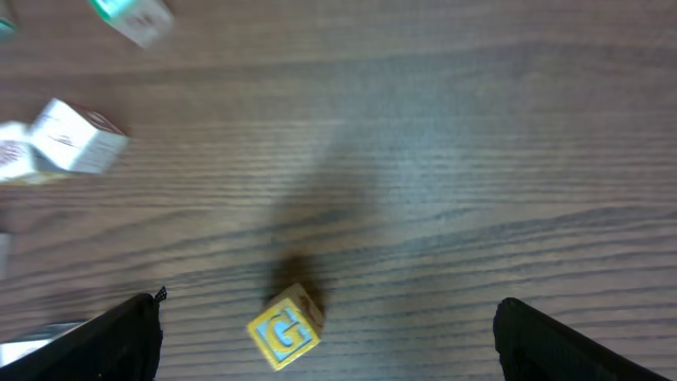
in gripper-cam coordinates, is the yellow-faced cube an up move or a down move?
down
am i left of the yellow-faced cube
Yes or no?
No.
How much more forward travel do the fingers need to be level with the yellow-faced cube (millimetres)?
63
